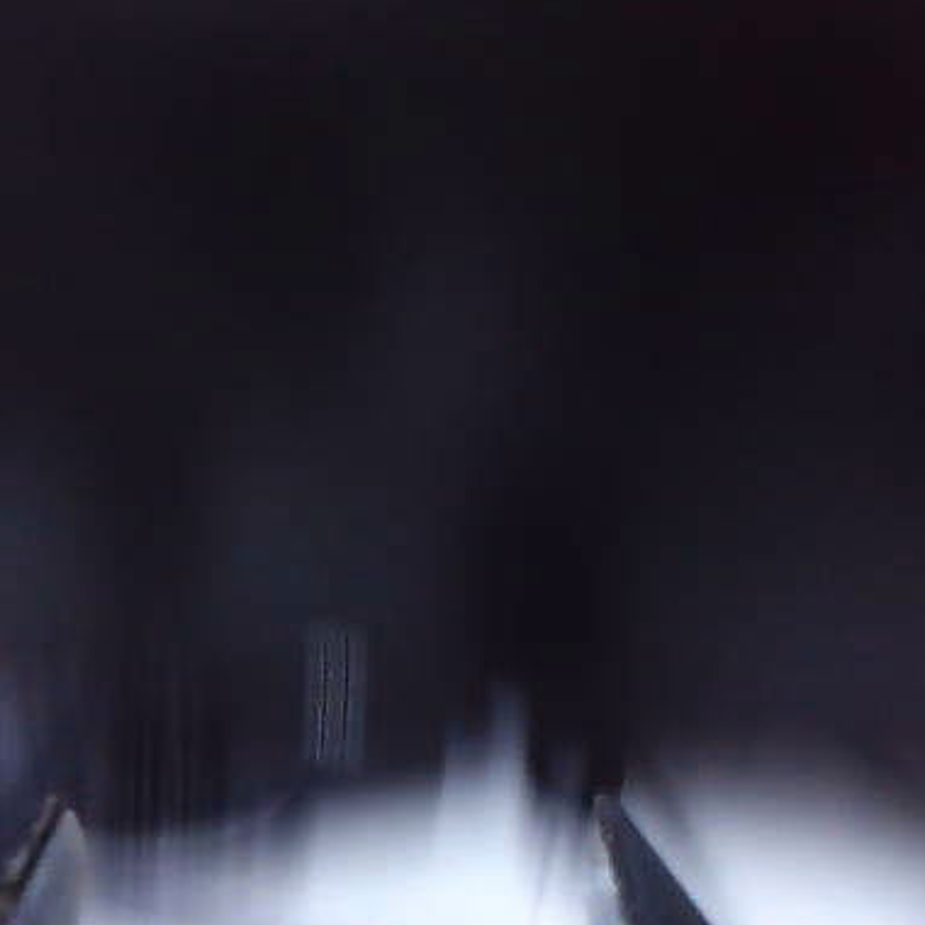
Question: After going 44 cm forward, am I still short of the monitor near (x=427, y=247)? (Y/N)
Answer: N

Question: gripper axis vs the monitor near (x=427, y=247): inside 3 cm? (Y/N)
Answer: N

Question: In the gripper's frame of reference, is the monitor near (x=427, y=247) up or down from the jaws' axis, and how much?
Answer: down 5.1 cm

